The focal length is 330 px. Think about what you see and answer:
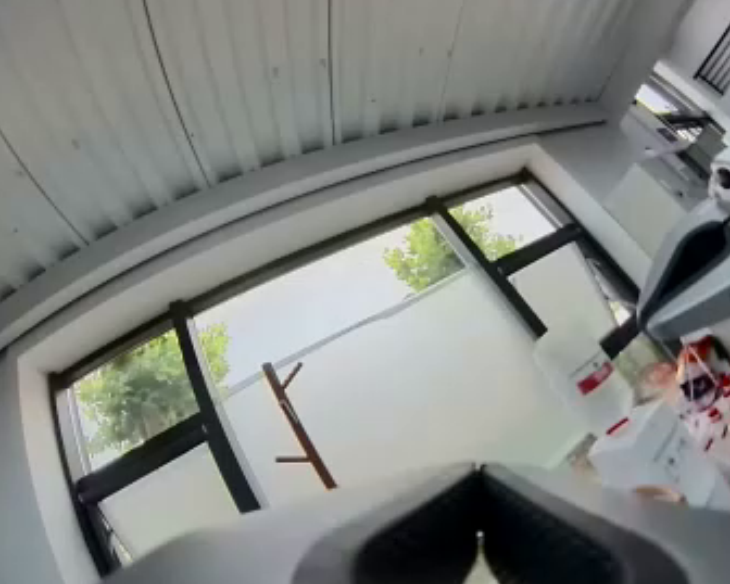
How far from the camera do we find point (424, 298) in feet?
6.309

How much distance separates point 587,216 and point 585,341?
1430 millimetres

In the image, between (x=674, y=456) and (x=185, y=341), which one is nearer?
(x=674, y=456)

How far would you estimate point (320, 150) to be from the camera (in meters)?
1.909

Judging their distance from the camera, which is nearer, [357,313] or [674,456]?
[674,456]

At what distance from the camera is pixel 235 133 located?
162.4cm

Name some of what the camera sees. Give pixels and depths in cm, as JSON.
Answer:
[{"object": "coat stand", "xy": [296, 426], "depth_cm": 93.0}]

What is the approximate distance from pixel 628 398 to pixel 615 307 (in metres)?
1.332

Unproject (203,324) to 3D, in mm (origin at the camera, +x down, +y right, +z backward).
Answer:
(182, -951, -1945)

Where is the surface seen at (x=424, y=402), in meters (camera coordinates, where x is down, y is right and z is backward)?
(0.580, 0.292, -1.640)

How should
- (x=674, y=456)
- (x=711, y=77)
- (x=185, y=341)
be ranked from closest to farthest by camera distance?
(x=674, y=456)
(x=185, y=341)
(x=711, y=77)

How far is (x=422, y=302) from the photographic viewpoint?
191.0 centimetres

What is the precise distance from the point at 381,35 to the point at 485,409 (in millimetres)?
2035

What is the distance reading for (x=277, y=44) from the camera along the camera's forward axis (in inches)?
52.41

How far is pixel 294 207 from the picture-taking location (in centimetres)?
184.3

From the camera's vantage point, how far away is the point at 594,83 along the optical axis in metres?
2.266

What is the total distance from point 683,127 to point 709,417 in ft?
17.638

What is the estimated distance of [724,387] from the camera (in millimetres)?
1042
